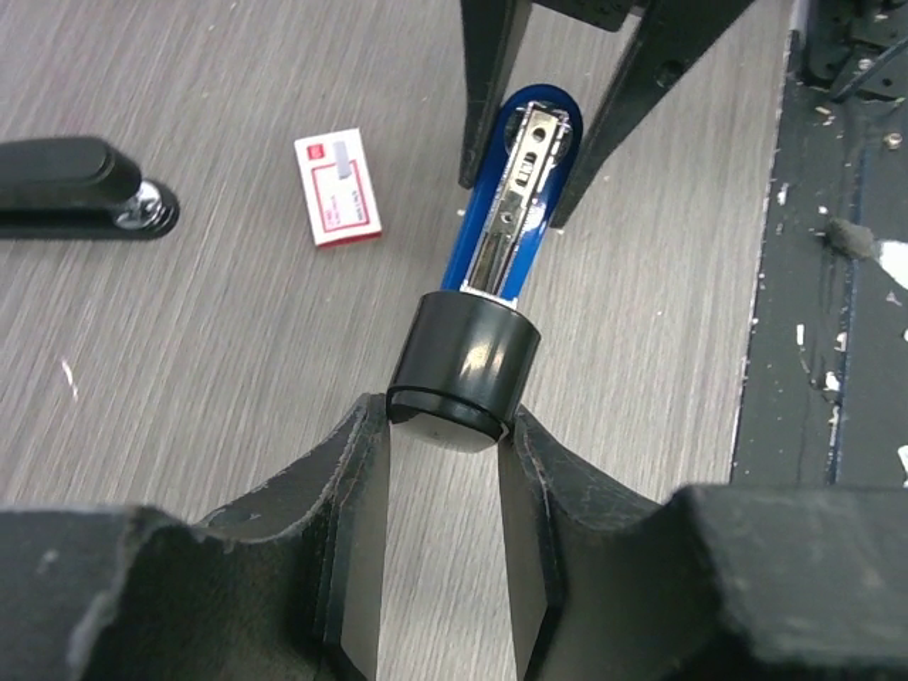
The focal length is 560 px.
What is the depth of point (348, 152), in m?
0.332
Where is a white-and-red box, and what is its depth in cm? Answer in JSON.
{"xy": [332, 159], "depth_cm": 33.0}
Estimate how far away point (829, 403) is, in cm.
33.2
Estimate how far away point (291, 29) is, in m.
0.360
